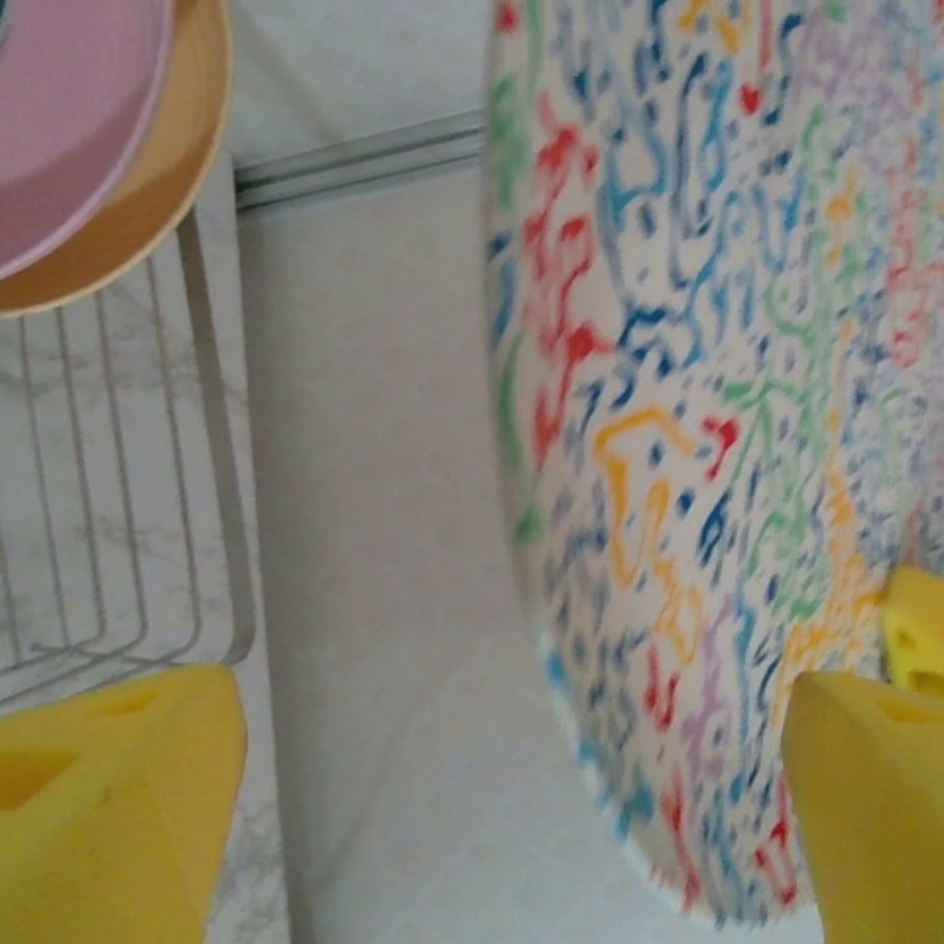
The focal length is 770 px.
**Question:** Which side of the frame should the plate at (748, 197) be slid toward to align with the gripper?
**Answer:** left

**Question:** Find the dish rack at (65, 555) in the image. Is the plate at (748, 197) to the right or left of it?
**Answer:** right

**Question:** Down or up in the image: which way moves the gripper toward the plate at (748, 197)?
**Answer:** up

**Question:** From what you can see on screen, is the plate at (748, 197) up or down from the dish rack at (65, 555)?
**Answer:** up

